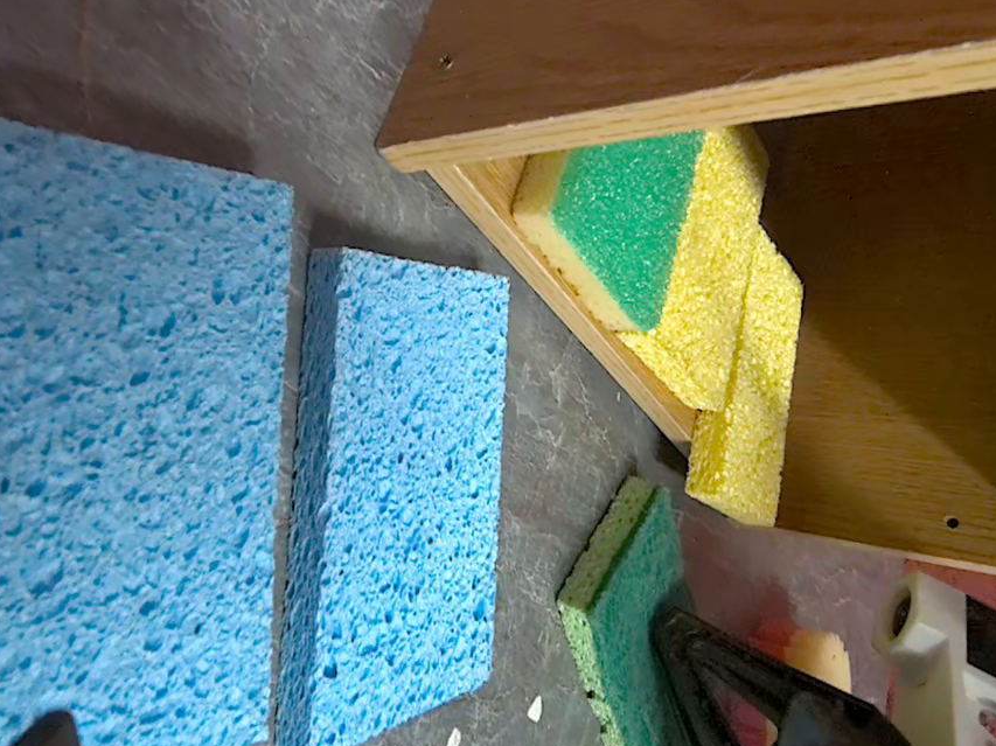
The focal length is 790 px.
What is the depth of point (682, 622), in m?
0.325
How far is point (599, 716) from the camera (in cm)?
32.4
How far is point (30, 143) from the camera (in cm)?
14.2
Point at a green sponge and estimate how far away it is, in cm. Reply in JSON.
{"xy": [624, 578], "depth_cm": 31.8}
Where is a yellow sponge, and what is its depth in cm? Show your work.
Position in the image: (740, 432)
Endpoints: (728, 515), (768, 239)
Apparent size = √((768 - 728)² + (515 - 239)²) = 279 px
True size ≈ 12.2 cm
Depth = focal length · true size / apparent size = 790 · 12.2 / 279 = 34.5 cm
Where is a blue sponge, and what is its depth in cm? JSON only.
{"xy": [398, 437], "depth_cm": 21.8}
